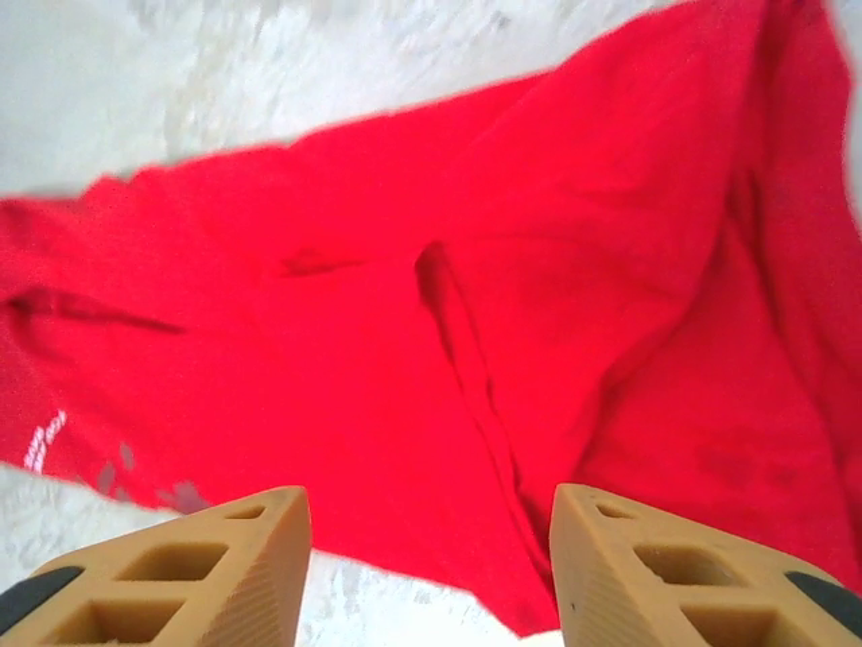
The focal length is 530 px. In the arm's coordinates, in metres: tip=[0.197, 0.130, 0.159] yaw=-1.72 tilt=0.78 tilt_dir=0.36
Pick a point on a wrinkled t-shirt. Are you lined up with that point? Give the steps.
Wrinkled t-shirt: pixel (406, 270)
Going straight down, the gripper lands at: (582, 462)
Offset right in the image ≈ -0.076 m
Offset up in the image ≈ 0.089 m
Image right, in the arm's axes = (cos(yaw), sin(yaw)) = (cos(-1.72), sin(-1.72)) = (-0.149, -0.989)
Image up, in the arm's axes = (-sin(yaw), cos(yaw)) = (0.989, -0.149)
Move = offset right × image right + offset up × image up = -0.076 × (-0.149, -0.989) + 0.089 × (0.989, -0.149) = (0.099, 0.062) m
New position = tip + move = (0.197, 0.130) + (0.099, 0.062) = (0.296, 0.192) m
Length of the move = √(0.099² + 0.062²) = 0.117 m
Lined up (within 0.02 m)? 0.117 ≥ 0.02, so no
